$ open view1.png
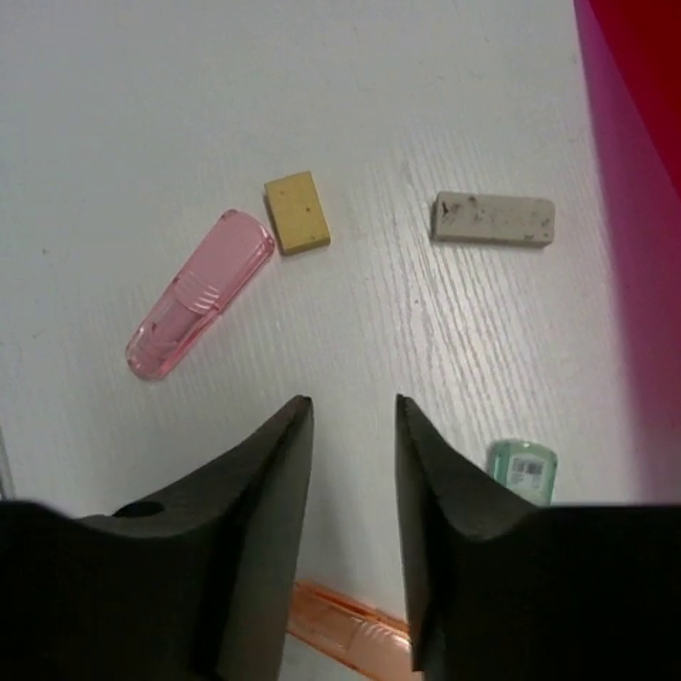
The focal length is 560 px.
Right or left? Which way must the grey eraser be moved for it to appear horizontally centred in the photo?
Left

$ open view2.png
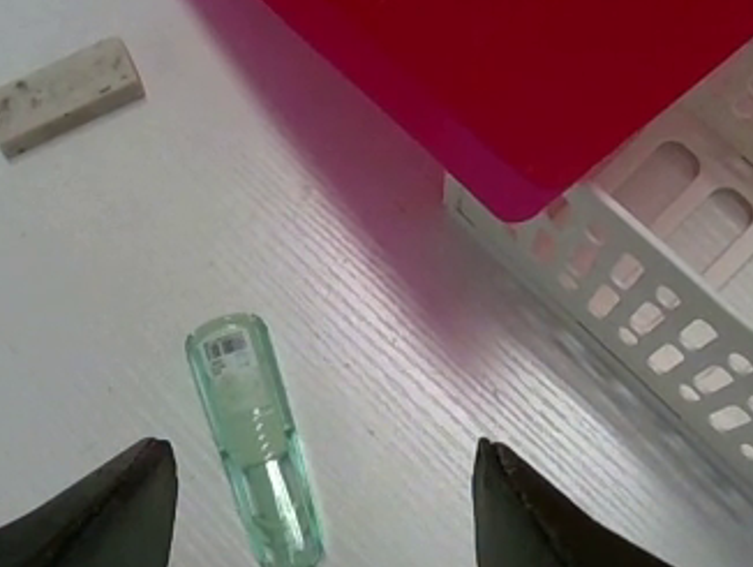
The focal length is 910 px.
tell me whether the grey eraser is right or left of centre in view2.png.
Left

